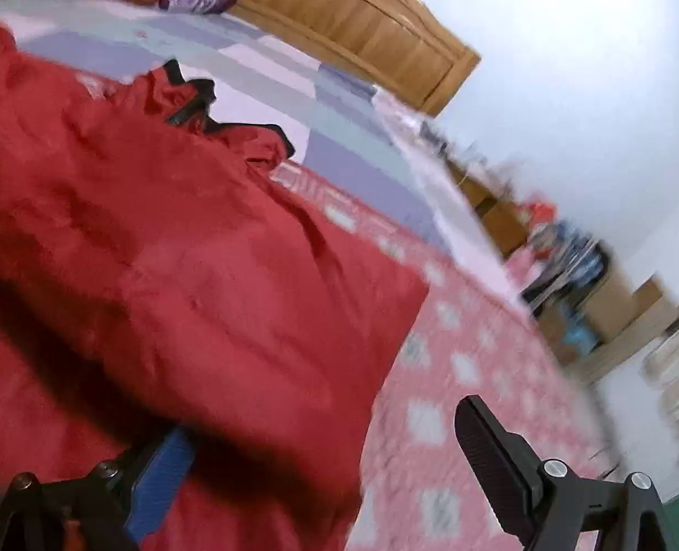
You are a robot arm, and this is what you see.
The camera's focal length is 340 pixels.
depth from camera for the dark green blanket I don't see any dark green blanket in this image.
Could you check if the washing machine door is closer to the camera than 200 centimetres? No washing machine door in view, so I can't say.
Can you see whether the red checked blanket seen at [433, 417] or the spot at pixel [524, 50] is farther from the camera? The spot at pixel [524, 50] is more distant.
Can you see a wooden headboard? Yes.
